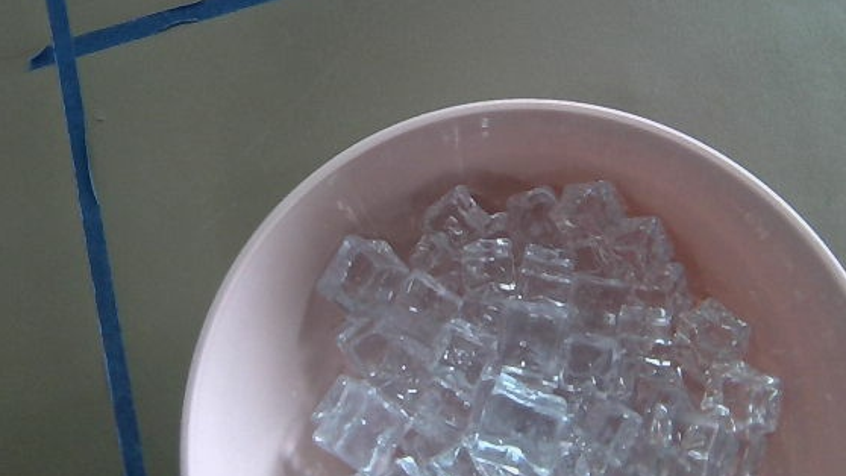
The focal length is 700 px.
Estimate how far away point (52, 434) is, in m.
0.32
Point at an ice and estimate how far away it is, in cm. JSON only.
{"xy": [361, 279], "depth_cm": 26.2}
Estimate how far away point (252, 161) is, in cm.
31.9
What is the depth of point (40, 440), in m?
0.32
